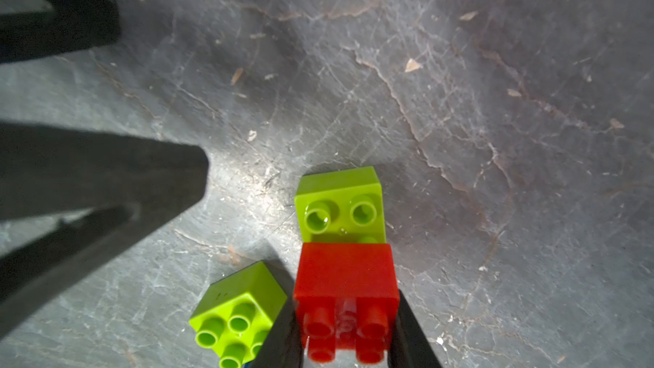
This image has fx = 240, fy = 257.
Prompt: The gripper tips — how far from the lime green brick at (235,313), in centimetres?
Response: 4.4

